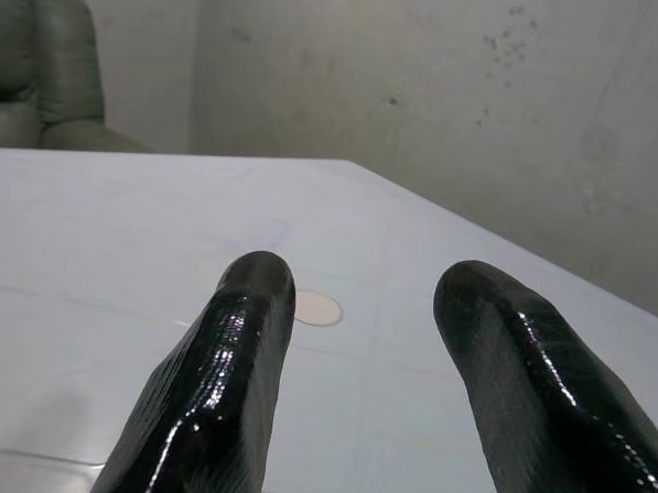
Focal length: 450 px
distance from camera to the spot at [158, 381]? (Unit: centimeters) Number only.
6.3
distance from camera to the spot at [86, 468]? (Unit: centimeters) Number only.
19.7
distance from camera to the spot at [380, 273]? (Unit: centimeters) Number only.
43.8
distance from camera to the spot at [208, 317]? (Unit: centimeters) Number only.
7.0
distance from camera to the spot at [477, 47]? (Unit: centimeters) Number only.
79.5
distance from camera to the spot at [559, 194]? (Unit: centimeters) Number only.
77.3
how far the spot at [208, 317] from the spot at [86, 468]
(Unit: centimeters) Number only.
17.7
